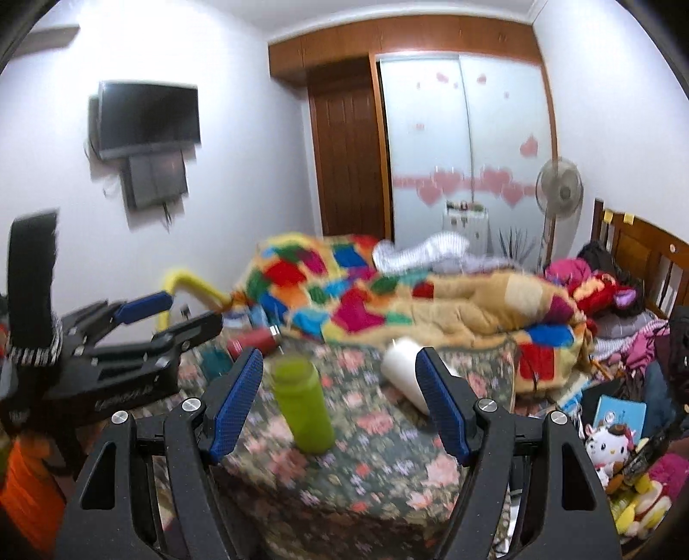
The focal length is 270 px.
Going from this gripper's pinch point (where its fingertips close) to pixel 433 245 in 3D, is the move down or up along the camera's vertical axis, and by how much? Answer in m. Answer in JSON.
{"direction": "up", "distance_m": 0.215}

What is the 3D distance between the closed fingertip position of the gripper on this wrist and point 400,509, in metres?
0.301

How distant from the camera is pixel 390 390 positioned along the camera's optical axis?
45.5cm

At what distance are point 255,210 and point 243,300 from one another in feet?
4.186

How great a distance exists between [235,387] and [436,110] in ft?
7.703

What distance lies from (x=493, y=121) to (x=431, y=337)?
6.441ft

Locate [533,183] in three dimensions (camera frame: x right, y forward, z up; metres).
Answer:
(1.624, 1.625, 0.833)

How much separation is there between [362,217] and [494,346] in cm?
252.7

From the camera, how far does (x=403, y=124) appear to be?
6.161ft

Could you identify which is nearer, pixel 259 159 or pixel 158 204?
pixel 158 204

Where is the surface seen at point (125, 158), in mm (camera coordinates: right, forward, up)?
(-1074, 925, 646)

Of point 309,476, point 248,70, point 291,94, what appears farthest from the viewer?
point 291,94

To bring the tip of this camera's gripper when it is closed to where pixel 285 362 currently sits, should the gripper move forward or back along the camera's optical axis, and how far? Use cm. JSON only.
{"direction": "forward", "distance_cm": 18.3}

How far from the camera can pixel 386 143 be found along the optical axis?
6.442 ft

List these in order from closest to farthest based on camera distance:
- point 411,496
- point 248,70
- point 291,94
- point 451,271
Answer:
point 411,496 < point 451,271 < point 248,70 < point 291,94

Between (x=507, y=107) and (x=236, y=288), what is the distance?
2.357m

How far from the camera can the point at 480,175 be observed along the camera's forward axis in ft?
5.926

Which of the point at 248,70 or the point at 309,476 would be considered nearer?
the point at 309,476

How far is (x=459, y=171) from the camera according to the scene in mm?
1867

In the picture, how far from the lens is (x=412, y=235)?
7.328ft

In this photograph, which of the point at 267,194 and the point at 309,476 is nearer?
the point at 309,476

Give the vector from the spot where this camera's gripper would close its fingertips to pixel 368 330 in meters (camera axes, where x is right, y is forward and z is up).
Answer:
(0.093, 0.638, -0.096)

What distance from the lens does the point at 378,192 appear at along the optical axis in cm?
275.8

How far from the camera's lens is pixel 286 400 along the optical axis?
0.295 metres

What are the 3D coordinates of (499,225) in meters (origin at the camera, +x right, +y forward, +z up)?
(1.361, 1.884, 0.500)

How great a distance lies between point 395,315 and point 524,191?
5.974ft

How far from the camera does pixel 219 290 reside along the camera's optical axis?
1.786 meters
